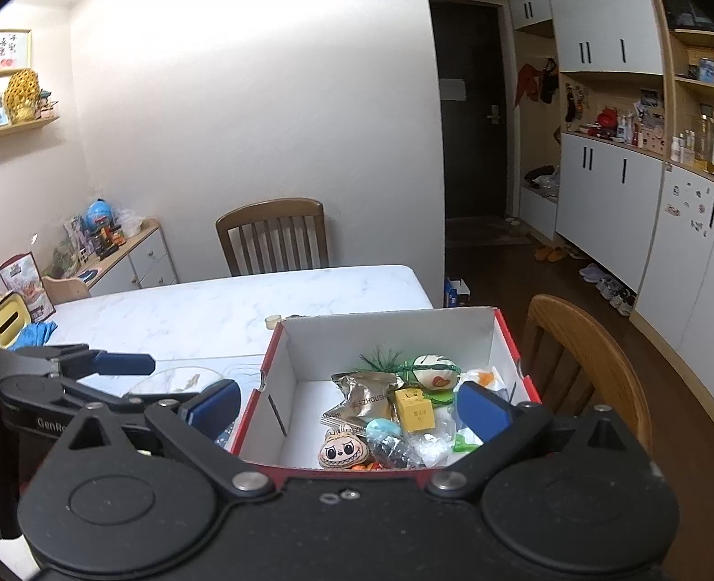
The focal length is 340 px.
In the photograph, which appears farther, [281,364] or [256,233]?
[256,233]

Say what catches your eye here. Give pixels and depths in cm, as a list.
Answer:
- white marble table (199,312): 67.0 cm

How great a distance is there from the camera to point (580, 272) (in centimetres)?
204.1

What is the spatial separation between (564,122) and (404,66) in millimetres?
1560

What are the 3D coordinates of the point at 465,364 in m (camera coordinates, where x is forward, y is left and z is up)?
(0.439, -0.149, -0.100)

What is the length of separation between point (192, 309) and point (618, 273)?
2.200m

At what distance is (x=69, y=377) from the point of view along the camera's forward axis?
0.165 m

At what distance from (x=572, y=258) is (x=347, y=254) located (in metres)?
1.909

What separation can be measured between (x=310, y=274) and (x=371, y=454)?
1.641ft

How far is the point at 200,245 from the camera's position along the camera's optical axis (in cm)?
142.9

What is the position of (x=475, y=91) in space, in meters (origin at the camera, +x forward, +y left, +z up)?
(2.472, -1.041, 1.763)

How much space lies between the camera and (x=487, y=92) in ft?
8.130

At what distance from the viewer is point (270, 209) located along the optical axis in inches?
51.25

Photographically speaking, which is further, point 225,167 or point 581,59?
point 581,59

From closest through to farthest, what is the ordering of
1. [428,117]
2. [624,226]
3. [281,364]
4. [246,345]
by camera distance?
[281,364], [246,345], [428,117], [624,226]

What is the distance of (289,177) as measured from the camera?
51.92 inches

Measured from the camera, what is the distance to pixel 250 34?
3.305 feet

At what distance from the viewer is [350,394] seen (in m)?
0.376
